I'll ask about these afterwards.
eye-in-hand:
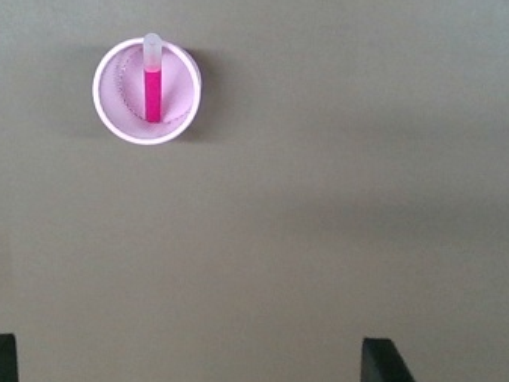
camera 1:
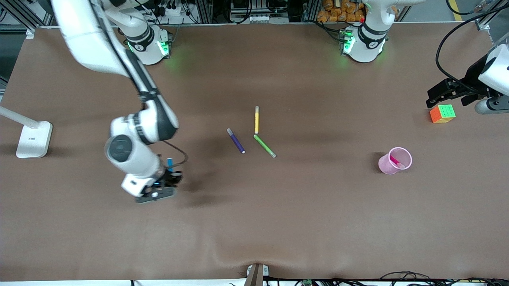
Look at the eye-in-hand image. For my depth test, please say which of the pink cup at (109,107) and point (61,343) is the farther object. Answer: Point (61,343)
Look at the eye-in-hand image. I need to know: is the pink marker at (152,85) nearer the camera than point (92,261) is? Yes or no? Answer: Yes
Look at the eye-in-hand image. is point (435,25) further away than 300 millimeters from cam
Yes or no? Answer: Yes
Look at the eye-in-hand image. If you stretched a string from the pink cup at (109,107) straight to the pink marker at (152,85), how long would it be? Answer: 43 millimeters
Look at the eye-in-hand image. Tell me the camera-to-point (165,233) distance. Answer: 613 millimeters
